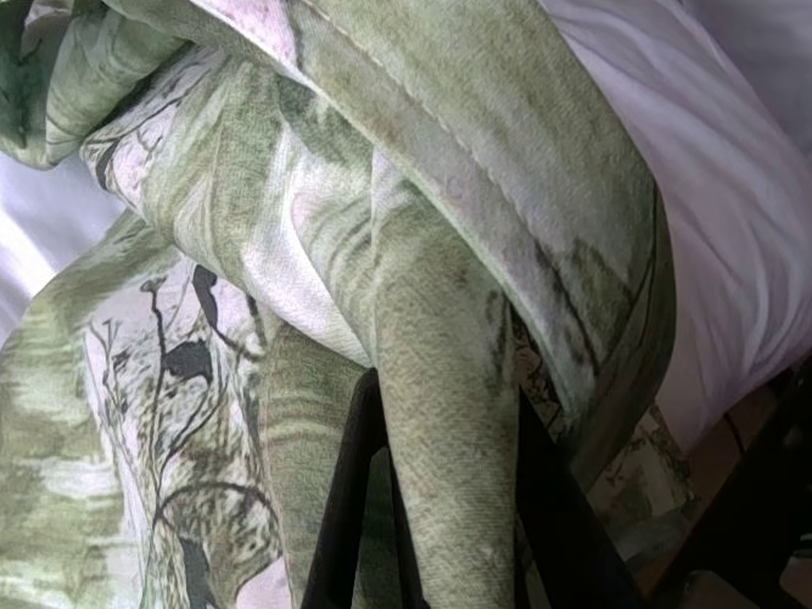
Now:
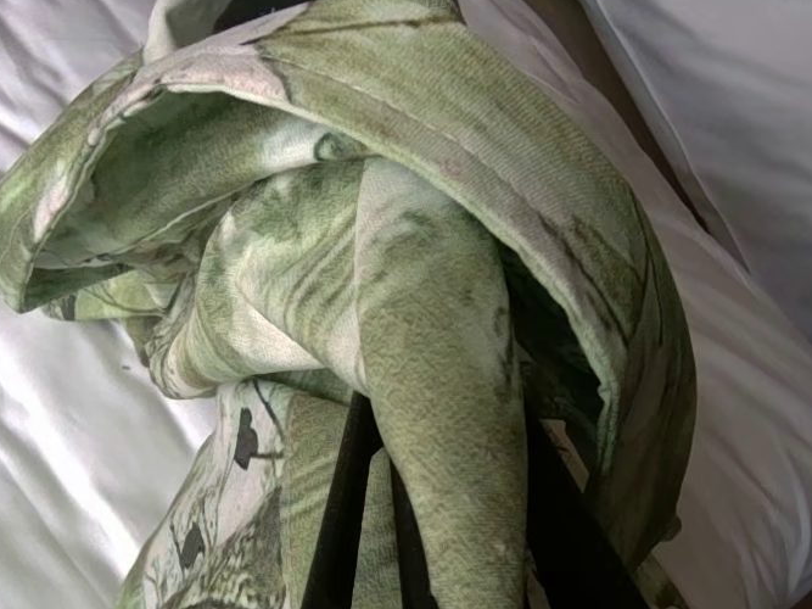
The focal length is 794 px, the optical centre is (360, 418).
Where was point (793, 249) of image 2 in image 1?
[771, 64]
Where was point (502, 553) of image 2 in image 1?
on the gripper
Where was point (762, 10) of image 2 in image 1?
out of view
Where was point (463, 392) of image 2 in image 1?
moved
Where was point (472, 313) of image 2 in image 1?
moved
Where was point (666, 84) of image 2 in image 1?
out of view
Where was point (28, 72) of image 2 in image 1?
out of view
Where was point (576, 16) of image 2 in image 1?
out of view
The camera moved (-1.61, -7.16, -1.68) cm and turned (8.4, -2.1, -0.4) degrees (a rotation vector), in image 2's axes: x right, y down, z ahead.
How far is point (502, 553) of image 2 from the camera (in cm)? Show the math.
Same point in image 1: it moves with the camera, so can't triangulate
Depth: about 7.3 cm
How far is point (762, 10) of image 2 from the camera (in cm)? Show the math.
Same point in image 1: out of view, so can't triangulate
Depth: about 98.6 cm
